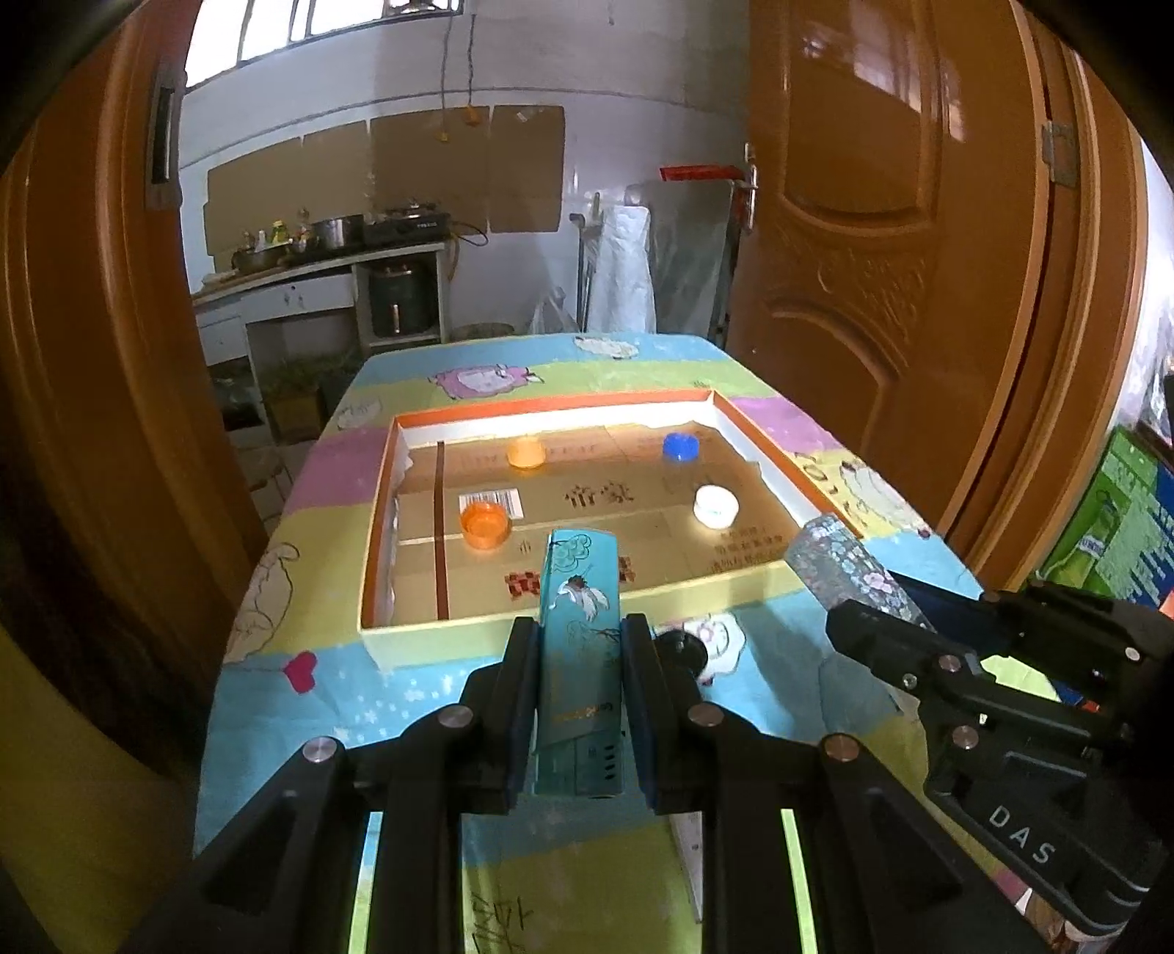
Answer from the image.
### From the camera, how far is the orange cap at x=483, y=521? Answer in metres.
0.276 m.

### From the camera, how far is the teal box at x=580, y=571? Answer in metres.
0.130 m.

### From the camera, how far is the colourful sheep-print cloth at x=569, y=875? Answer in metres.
0.133 m.

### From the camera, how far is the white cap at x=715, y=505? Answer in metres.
0.295 m.

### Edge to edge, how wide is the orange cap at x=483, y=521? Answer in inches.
1.2 in.

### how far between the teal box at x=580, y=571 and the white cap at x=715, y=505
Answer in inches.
7.5 in.

